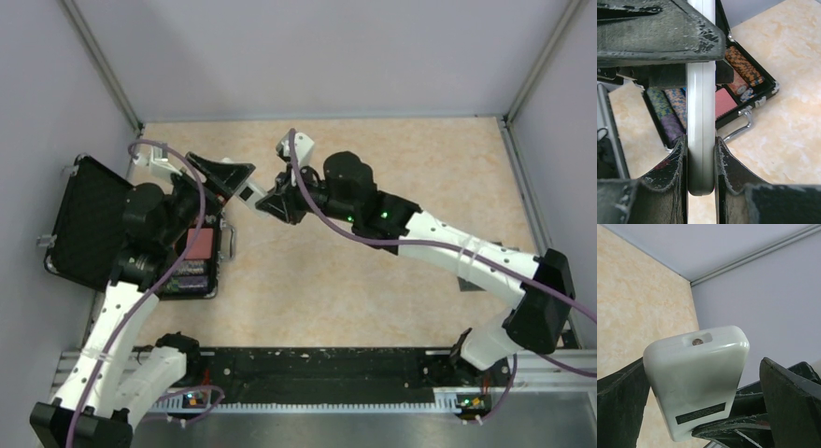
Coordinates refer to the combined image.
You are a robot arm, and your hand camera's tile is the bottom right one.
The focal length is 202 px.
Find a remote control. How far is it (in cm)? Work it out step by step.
Position in the image: (697, 373)
Endpoints: (655, 396), (746, 361)
Apparent span = sqrt((746 - 655)**2 + (396 - 361)**2) = 97 px
Actual span ~ 5.6 cm
Distance = focal length * actual span / apparent span = 202 * 5.6 / 97 = 11.7 cm
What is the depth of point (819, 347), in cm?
77.3
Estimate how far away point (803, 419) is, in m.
0.08
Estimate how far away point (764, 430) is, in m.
0.18
